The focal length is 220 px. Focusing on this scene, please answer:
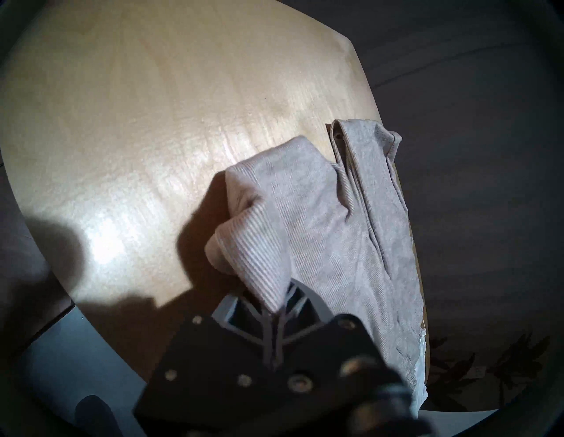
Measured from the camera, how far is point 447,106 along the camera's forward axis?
2.495ft

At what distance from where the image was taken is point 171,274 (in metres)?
0.10

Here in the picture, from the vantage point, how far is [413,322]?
1.263 ft

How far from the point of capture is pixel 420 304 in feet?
1.44

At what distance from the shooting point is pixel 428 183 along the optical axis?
0.94 m

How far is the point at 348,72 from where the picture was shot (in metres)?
0.35

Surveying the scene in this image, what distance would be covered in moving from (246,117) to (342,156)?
5.50 inches

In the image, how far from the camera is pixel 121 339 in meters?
0.07

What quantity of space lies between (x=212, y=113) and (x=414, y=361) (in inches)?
20.49

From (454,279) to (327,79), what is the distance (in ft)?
4.33

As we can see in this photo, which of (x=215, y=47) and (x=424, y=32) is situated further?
(x=424, y=32)

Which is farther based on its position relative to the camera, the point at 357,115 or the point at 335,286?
the point at 357,115

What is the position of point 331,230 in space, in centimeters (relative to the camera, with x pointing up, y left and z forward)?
(-1.2, -4.5, 17.9)

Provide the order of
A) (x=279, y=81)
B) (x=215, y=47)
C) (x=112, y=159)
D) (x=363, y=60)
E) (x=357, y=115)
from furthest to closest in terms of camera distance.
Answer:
(x=363, y=60) > (x=357, y=115) > (x=279, y=81) > (x=215, y=47) > (x=112, y=159)

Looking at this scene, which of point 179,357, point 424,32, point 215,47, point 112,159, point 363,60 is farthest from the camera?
point 363,60

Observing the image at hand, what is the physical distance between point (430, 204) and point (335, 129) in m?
1.00

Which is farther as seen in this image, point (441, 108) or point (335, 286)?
point (441, 108)

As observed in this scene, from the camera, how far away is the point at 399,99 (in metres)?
0.85

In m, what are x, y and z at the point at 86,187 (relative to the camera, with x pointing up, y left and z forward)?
(0.012, 0.075, 0.073)

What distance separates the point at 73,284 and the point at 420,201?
122.5 cm

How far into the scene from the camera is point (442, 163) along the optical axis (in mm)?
873

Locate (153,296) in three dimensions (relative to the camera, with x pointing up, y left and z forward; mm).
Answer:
(-35, 54, 88)

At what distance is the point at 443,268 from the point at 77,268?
143.0cm
